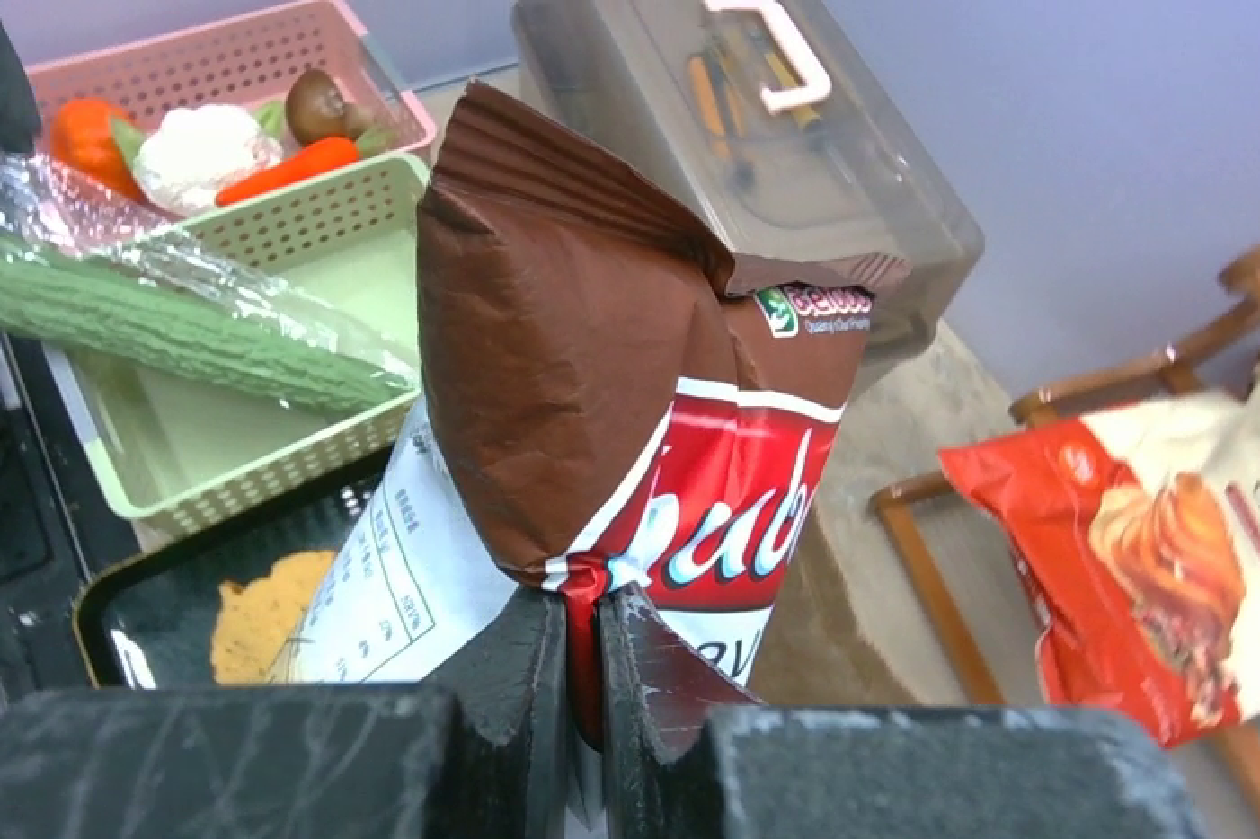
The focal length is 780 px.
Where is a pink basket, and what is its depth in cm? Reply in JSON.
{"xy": [230, 61], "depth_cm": 69.6}
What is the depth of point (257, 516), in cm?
54.4
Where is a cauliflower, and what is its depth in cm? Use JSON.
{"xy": [209, 144], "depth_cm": 60.8}
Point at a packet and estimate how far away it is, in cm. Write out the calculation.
Location: (1167, 502)
Opposite edges: (1132, 406), (1231, 723)
Span in pixels = √((1231 − 1132)² + (723 − 406)²) = 332 px
True span ≈ 17.6 cm
Depth = focal length × true span ÷ span in pixels = 780 × 17.6 ÷ 332 = 41.3 cm
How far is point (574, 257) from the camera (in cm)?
10.8
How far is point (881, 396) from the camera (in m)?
0.692
